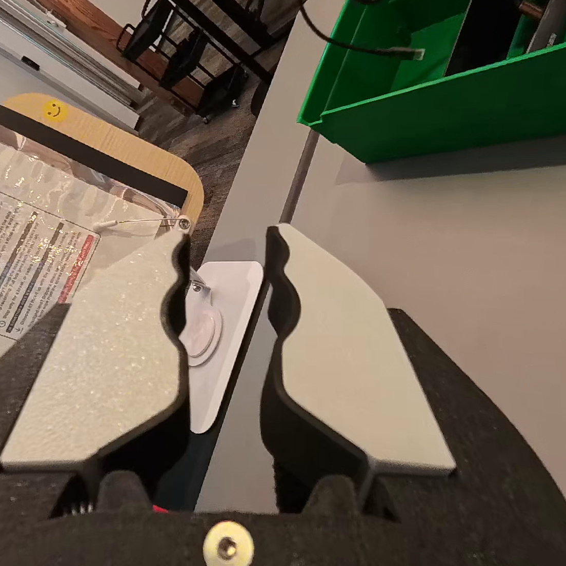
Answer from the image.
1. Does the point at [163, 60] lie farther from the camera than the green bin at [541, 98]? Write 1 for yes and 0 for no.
1
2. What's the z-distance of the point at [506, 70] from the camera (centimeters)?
28.7 cm from the camera.
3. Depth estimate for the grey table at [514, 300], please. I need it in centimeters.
Approximately 32.4 cm.
